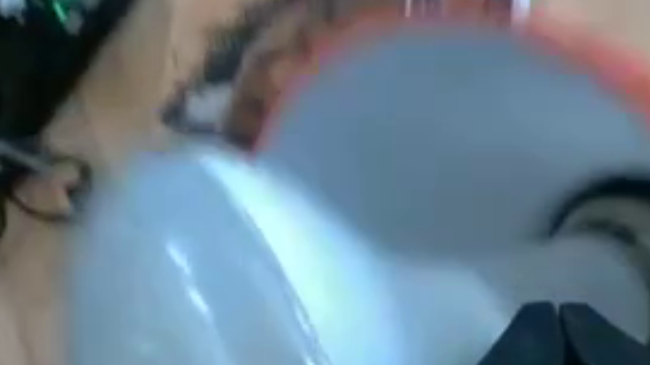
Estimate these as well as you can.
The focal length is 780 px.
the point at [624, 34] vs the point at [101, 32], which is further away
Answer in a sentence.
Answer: My answer is the point at [101, 32].
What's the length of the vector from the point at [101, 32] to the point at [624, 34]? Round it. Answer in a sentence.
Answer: That's roughly 34 cm.
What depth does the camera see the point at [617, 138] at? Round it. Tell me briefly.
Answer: About 24 cm from the camera.
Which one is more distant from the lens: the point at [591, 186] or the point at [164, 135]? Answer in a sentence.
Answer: The point at [164, 135], it's more distant.
